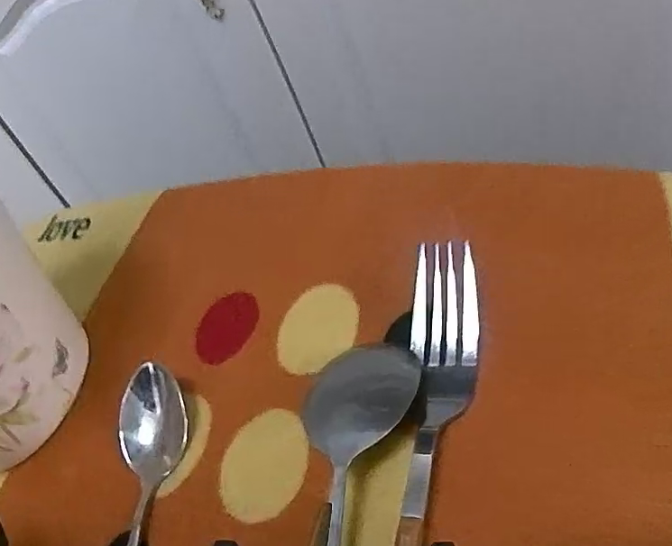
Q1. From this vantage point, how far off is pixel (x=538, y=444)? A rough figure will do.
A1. Approx. 148 millimetres.

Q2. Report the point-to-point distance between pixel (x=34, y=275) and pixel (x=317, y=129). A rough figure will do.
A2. Approx. 436 millimetres.

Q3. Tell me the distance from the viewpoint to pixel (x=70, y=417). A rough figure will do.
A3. Approx. 217 millimetres.

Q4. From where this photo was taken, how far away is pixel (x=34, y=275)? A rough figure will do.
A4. Approx. 212 millimetres.

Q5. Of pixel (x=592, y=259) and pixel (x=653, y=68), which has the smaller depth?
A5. Pixel (x=592, y=259).

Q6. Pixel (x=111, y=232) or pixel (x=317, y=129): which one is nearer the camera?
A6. Pixel (x=111, y=232).

